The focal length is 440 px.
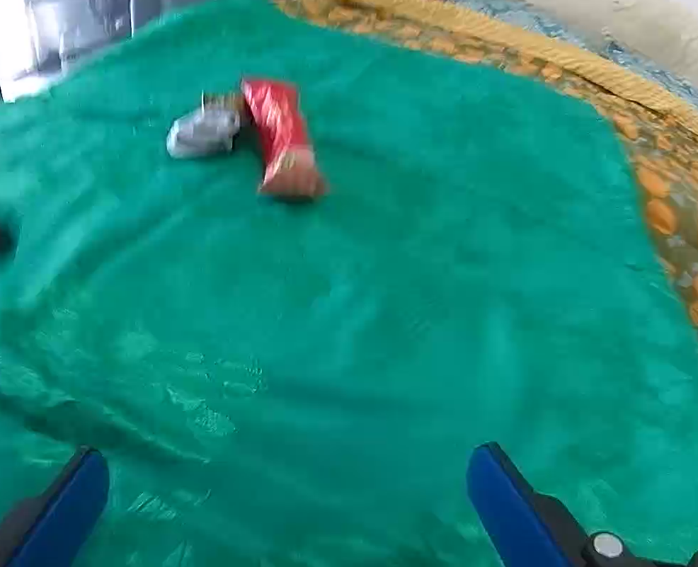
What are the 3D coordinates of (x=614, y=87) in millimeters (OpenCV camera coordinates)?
(653, -483, 830)

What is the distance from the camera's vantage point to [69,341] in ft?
0.472

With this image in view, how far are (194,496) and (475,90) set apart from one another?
0.490m

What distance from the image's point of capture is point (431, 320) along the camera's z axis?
0.607 ft

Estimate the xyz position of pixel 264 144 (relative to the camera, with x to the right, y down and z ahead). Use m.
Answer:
(-0.049, -0.086, 0.255)

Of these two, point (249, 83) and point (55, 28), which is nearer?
point (249, 83)

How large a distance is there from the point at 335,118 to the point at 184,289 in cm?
22.0

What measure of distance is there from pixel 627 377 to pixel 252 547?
180 millimetres

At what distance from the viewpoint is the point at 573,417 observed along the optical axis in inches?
6.12

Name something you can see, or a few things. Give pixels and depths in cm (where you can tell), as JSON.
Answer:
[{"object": "silver wrapper", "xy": [204, 131], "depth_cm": 24.4}, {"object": "cream pillow", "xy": [589, 8]}, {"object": "red wrapper", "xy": [280, 134], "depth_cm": 23.9}]

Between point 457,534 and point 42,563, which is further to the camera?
point 457,534

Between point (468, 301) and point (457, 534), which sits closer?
point (457, 534)

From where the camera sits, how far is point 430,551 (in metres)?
0.111

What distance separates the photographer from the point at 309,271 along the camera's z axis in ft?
0.643

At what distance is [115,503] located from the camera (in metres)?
0.103

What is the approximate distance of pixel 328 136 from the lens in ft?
1.008

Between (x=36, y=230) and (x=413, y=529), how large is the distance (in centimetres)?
23.1

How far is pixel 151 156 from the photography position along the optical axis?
0.852ft
